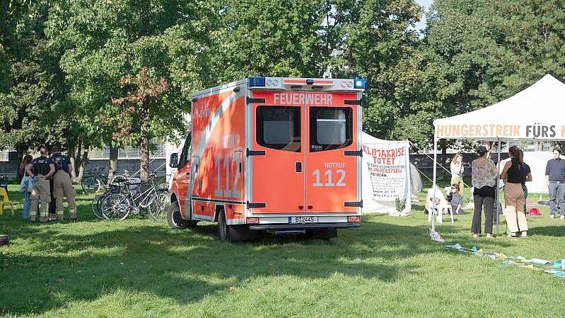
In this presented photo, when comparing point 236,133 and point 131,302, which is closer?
point 131,302

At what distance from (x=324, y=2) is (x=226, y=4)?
5618mm

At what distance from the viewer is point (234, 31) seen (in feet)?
148

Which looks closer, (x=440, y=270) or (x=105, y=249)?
(x=440, y=270)

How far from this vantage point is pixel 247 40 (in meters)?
44.3

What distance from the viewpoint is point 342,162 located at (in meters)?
15.0

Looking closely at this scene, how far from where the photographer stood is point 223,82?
41344 millimetres

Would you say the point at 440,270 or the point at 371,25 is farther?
the point at 371,25

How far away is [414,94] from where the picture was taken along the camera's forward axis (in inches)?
1927

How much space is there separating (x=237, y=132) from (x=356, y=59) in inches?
1301

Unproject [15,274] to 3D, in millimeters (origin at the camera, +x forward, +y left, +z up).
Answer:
(11250, 3629, -1569)

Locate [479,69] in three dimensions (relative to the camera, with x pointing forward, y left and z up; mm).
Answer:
(50688, -12101, 5508)

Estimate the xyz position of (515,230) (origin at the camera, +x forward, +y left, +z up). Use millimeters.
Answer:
(16672, -4708, -1441)

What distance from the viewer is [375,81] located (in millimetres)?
48469

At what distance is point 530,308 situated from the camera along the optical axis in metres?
8.69

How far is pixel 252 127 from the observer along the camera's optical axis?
569 inches

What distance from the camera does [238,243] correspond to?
15.5m

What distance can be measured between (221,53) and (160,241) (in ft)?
66.9

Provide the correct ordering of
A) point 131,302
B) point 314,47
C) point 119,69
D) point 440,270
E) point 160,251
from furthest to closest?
point 314,47
point 119,69
point 160,251
point 440,270
point 131,302

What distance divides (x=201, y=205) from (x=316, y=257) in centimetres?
449

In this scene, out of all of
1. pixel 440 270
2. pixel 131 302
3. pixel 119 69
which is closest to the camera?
pixel 131 302

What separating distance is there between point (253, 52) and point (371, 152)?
2012 cm

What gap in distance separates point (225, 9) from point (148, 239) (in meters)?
32.4
